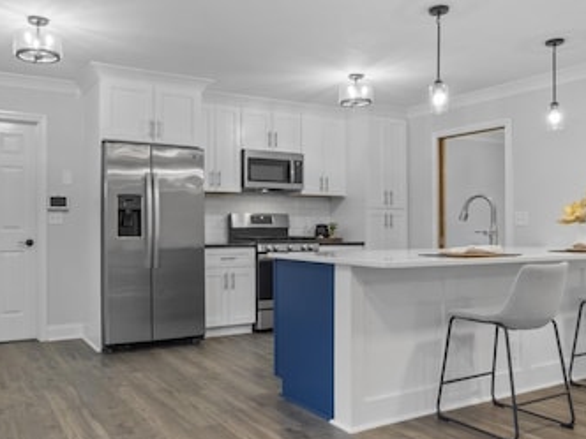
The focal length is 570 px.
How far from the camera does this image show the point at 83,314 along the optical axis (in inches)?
196

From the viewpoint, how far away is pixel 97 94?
14.9 ft

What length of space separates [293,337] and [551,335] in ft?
5.58

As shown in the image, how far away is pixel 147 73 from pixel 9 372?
2.57 meters

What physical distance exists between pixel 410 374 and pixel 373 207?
3.17m

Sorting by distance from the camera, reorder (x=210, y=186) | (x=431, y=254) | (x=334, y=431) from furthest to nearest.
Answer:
(x=210, y=186), (x=431, y=254), (x=334, y=431)

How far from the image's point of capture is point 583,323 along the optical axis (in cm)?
406

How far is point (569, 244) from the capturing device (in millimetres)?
4974

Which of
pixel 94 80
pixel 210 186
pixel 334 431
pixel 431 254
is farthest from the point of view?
pixel 210 186

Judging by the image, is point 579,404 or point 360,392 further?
point 579,404

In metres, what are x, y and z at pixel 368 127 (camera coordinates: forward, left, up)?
(6.17, -0.78, 0.99)

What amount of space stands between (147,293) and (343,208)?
8.47 feet

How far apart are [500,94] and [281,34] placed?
2569 mm

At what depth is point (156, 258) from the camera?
4725mm

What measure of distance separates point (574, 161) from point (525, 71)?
85 cm

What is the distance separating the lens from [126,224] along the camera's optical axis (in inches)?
182

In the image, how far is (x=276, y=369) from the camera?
349cm

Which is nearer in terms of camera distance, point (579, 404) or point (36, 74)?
point (579, 404)

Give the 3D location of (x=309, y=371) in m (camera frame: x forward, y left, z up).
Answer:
(3.19, -0.08, -0.84)

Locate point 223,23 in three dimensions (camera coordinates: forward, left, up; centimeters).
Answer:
(362, 46, 127)

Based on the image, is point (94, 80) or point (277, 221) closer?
point (94, 80)

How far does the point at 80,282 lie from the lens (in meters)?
4.96

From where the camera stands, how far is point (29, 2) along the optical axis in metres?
3.11
